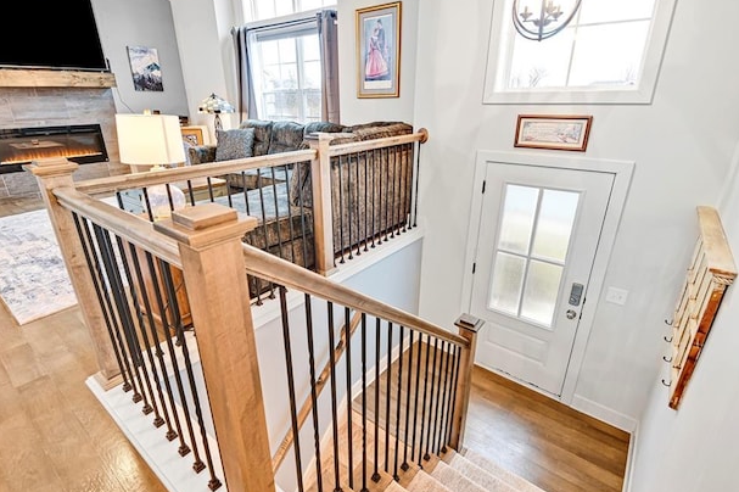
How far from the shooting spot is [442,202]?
3.31m

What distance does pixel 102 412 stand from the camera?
1.51 meters

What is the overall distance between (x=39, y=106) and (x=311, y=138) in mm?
5374

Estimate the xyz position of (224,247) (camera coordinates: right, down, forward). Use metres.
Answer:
(-0.27, 0.00, 0.67)

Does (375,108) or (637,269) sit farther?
(375,108)

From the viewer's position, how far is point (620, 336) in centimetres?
272

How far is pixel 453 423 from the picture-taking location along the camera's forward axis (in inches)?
101

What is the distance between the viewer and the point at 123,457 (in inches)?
52.3

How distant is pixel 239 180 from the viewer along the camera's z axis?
429cm

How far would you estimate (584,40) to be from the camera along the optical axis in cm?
240

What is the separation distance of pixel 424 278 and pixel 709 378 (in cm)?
248

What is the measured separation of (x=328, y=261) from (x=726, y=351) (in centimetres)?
206

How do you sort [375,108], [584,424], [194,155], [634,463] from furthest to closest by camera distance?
1. [194,155]
2. [375,108]
3. [584,424]
4. [634,463]

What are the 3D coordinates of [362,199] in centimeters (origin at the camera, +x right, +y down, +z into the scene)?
(-6, -38, 291)

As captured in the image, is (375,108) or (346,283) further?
(375,108)

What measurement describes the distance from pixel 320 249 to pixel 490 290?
1629mm

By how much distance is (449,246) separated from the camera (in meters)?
3.41

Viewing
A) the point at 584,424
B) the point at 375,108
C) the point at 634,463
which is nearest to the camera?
the point at 634,463

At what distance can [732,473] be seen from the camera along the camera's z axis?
2.92 ft

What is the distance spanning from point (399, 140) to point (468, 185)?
0.71 meters

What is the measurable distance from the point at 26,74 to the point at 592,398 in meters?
7.65

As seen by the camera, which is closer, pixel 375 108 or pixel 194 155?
pixel 375 108

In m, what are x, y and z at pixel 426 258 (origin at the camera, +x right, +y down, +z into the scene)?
(0.57, 0.13, 3.62)
